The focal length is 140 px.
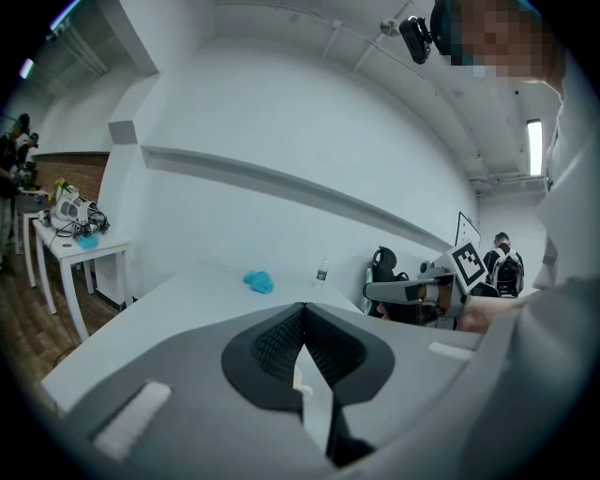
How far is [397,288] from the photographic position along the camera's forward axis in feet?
0.551

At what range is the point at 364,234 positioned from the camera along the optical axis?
1.308m

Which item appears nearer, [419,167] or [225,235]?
[225,235]

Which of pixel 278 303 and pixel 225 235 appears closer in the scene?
pixel 278 303

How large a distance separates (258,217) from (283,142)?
0.587 m

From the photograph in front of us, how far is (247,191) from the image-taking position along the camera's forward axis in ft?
3.346

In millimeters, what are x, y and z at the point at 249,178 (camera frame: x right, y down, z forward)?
(-402, -460, 1014)

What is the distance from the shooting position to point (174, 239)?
2.961 feet

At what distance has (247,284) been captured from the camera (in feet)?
2.394

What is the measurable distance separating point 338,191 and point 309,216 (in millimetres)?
304

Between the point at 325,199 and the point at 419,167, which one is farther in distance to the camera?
the point at 419,167

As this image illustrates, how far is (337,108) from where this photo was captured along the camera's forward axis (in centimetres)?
98.9

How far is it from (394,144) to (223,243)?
1.879 meters

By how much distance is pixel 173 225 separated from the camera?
0.893 meters

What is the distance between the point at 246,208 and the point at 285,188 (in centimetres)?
34.5

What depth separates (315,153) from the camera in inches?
38.54

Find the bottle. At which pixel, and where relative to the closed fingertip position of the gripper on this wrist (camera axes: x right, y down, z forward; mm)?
[323,272], offset (143, 183, 830)

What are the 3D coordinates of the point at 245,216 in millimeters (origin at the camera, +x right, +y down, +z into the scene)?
(-431, -166, 1030)
